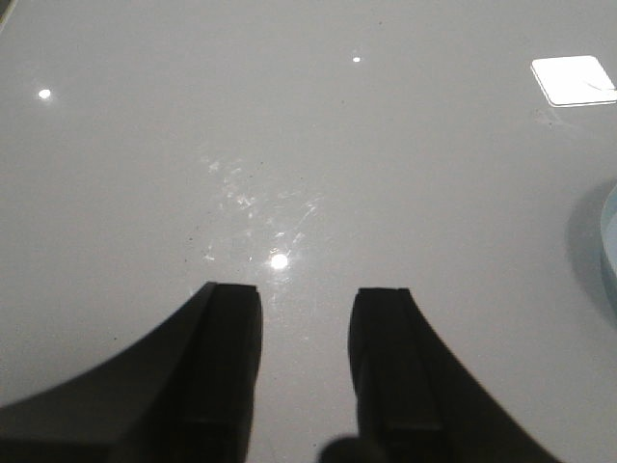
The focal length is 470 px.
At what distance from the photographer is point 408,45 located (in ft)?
1.771

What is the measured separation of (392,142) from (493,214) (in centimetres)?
11.4

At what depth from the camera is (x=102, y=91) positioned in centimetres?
51.5

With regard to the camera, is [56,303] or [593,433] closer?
[593,433]

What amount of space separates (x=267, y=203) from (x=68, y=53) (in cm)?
33.5

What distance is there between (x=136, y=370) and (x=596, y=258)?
1.254ft

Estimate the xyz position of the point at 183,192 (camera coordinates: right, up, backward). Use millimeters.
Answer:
(-113, 16, -425)

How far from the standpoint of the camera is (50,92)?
0.517 meters

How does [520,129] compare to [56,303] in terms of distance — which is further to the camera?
[520,129]

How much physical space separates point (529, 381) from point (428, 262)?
0.105 m

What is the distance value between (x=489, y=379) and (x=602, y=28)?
0.445m

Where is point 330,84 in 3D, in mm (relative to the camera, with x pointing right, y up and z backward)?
(22, 134, -505)

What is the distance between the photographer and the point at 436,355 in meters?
0.090

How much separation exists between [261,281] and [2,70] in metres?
0.420

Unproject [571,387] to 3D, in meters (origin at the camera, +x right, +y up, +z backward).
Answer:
(0.172, -0.116, -0.312)

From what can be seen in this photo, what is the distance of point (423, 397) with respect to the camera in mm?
79

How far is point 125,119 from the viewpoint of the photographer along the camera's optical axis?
487 millimetres

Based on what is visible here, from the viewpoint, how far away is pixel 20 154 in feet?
1.518

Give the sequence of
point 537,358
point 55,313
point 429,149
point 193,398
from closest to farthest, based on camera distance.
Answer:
point 193,398 < point 537,358 < point 55,313 < point 429,149

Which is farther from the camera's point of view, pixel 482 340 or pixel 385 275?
pixel 385 275

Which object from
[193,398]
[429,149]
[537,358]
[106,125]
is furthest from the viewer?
[106,125]

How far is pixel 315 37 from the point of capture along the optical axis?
1.831ft

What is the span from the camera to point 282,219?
402 mm
